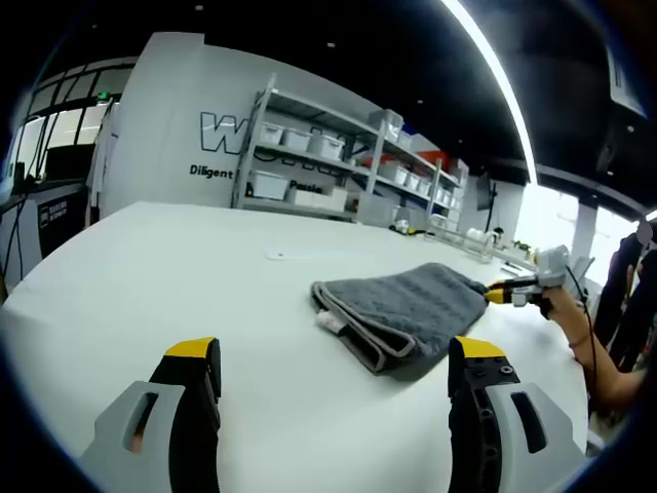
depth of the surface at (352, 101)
About 283.4 centimeters.
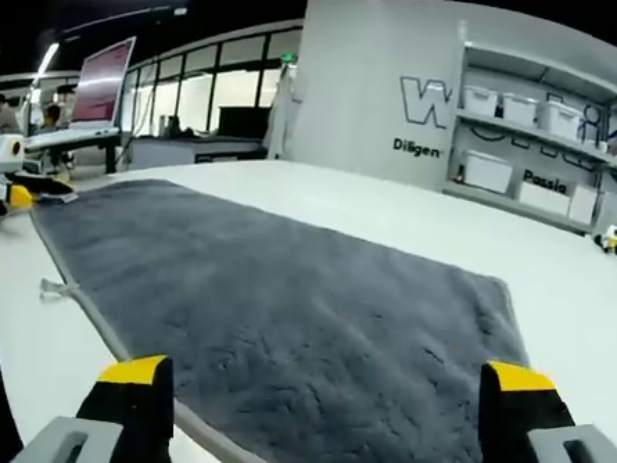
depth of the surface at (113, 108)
About 56.4 centimeters.
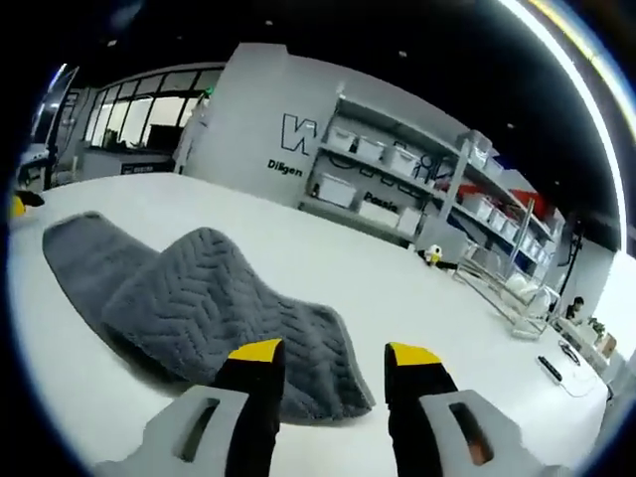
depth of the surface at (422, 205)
About 260.6 centimeters.
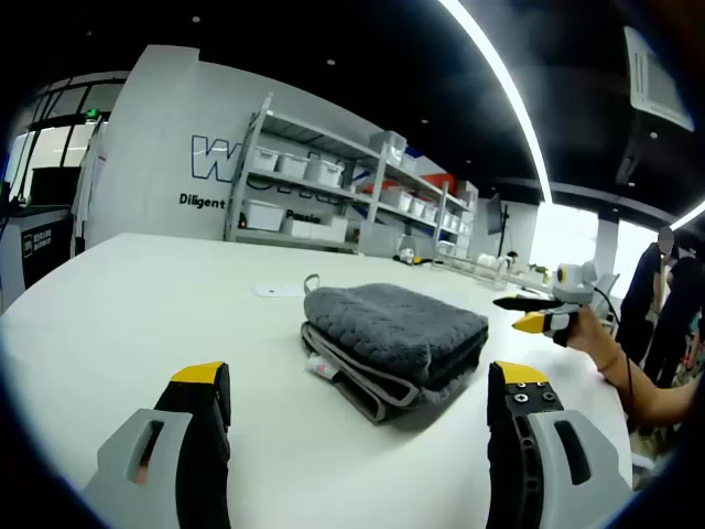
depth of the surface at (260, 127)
About 165.9 centimeters.
